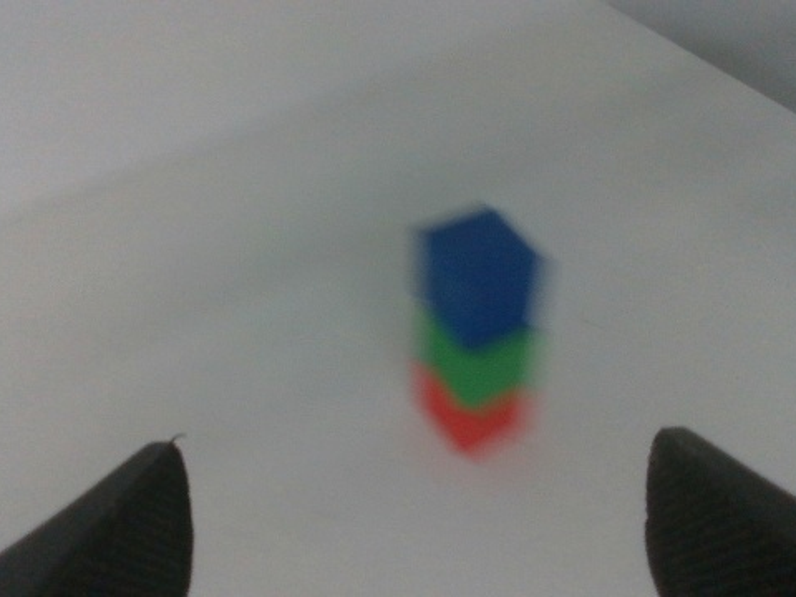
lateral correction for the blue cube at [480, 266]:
4 cm right
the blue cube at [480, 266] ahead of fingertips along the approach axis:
27 cm
